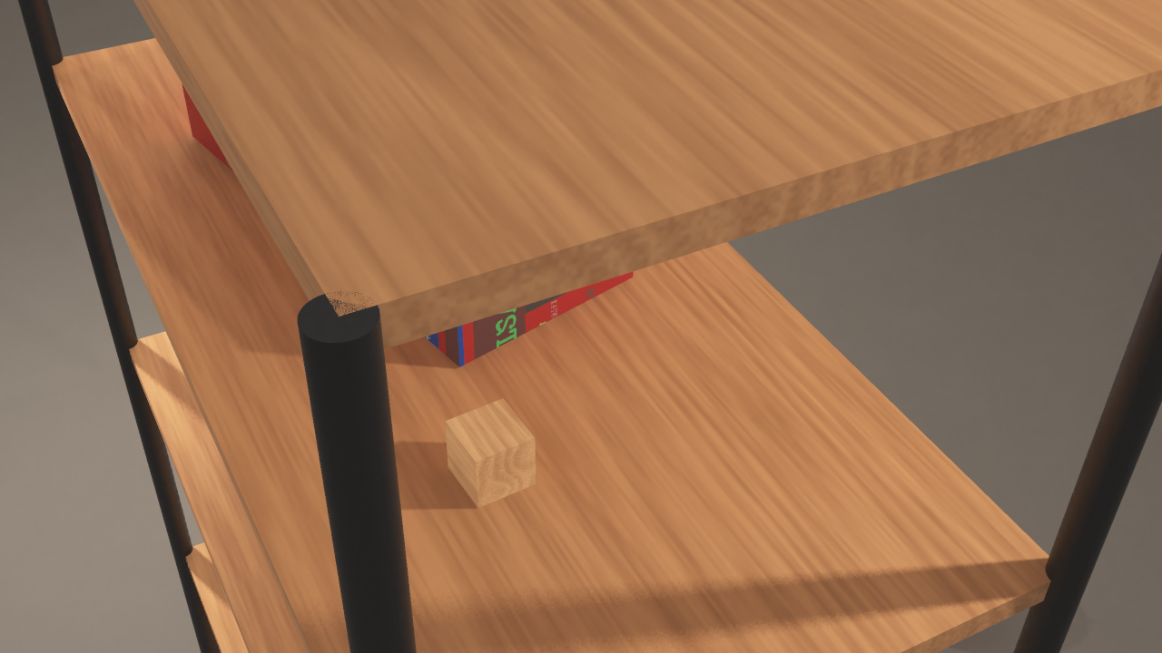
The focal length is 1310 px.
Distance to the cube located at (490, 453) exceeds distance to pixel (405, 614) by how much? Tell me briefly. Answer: My estimate is 0.146 m.
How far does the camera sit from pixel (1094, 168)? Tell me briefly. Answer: Roughly 1.478 m from the viewpoint.
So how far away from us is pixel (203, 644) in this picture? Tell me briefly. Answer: About 0.856 m.
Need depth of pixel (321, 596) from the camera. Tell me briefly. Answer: Close to 0.362 m.
